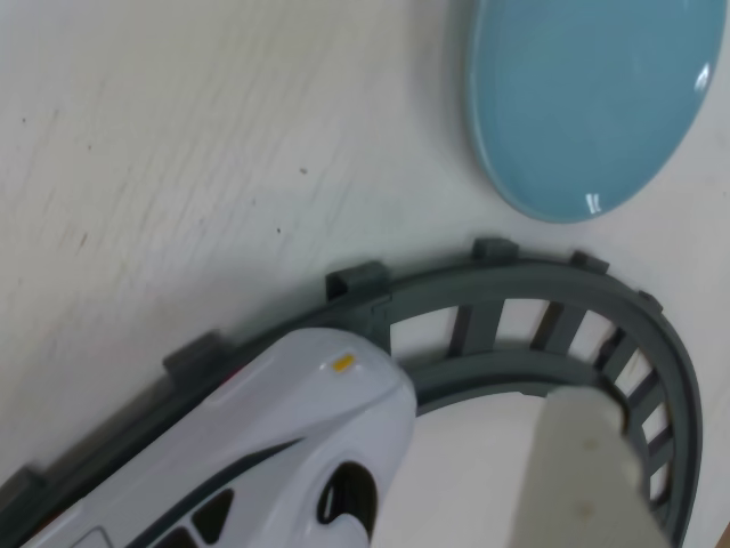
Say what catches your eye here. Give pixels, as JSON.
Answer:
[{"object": "blue dish", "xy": [581, 104]}]

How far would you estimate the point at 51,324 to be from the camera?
77mm

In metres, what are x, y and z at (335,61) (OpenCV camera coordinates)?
(0.001, -0.048, 0.080)

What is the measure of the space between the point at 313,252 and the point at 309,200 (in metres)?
0.012

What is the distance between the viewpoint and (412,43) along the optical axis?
0.275ft

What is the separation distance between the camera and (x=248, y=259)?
0.086 meters

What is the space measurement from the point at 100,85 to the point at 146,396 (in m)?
0.061

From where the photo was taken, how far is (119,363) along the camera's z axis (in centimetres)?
8.3

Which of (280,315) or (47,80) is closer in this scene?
(47,80)

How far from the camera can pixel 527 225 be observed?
10.9 cm

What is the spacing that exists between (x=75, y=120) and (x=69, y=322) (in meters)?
0.037

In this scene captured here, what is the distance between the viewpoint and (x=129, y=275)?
0.079 m

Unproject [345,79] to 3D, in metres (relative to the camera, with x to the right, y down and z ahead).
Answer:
(0.002, -0.045, 0.081)

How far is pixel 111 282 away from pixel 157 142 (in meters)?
0.028

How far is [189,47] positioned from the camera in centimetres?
7.1

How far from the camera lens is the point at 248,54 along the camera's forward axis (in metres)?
0.074

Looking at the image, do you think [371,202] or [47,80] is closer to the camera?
[47,80]
